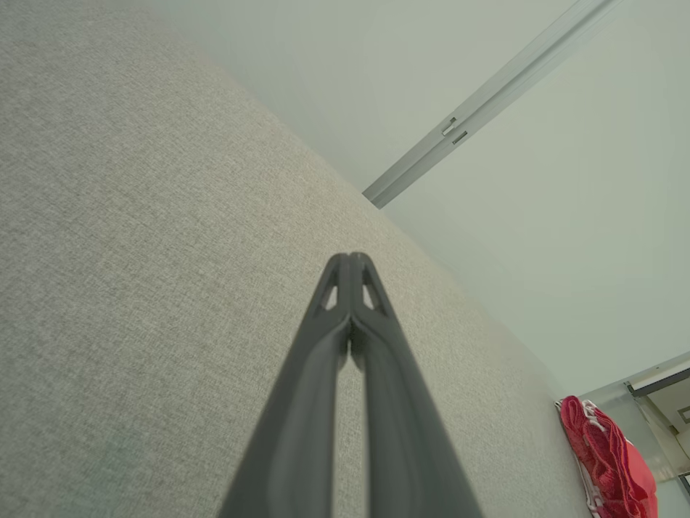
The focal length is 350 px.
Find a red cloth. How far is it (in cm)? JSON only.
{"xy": [610, 458], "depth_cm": 43.0}
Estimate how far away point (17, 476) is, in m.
0.122
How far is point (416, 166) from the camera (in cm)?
79.0
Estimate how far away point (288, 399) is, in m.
0.060
